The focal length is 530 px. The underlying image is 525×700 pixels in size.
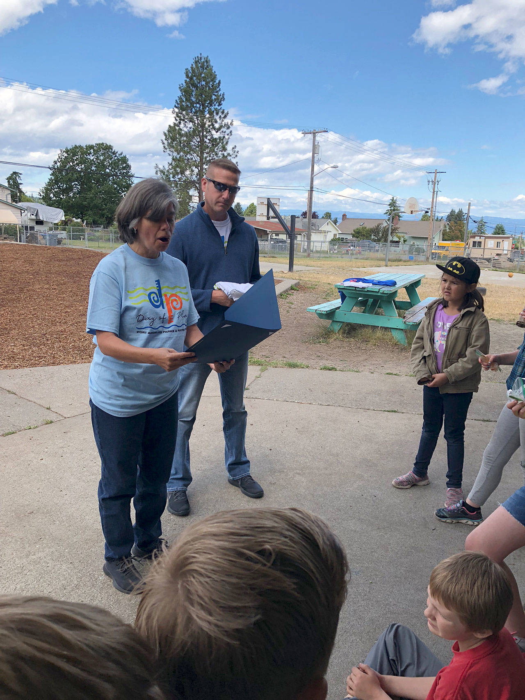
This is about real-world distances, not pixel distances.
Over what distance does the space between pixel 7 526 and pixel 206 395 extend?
2.66m

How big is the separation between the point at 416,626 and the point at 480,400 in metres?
3.51

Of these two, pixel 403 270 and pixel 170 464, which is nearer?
pixel 170 464

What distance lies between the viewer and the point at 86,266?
49.1ft

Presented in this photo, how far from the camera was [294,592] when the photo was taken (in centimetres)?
74

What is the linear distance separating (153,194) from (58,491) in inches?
83.7

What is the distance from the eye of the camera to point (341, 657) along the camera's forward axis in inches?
85.8

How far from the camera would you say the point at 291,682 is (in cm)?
77

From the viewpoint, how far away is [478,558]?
1597 mm

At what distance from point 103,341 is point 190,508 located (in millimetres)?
1479

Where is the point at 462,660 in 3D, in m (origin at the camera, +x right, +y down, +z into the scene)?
(0.58, 0.89, 1.52)

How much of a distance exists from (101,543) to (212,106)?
46.1m

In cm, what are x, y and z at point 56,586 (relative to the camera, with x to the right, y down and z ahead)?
(-100, 115, 257)

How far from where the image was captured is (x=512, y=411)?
238 cm

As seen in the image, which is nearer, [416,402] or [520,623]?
[520,623]

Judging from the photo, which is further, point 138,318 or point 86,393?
point 86,393

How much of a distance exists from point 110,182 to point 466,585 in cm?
8294

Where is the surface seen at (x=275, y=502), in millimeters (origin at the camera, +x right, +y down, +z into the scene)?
(84, 989, 3428)

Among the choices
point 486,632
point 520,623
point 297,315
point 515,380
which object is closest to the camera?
point 486,632

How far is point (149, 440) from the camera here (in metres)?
2.60

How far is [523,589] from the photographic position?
261 cm

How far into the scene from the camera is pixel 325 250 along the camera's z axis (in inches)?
2014

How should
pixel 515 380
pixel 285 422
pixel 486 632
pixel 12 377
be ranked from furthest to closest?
pixel 12 377, pixel 285 422, pixel 515 380, pixel 486 632
